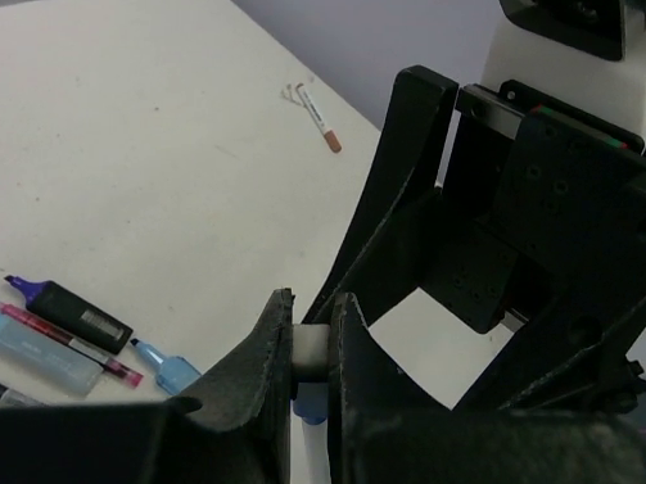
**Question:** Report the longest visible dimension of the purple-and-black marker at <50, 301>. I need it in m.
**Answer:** 0.097

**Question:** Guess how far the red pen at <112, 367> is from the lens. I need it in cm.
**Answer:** 37.0

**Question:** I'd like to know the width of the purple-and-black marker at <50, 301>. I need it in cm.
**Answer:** 2.4

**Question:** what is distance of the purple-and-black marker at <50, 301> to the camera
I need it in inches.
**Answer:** 14.5

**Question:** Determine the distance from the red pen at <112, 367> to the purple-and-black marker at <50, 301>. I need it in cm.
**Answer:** 6.7

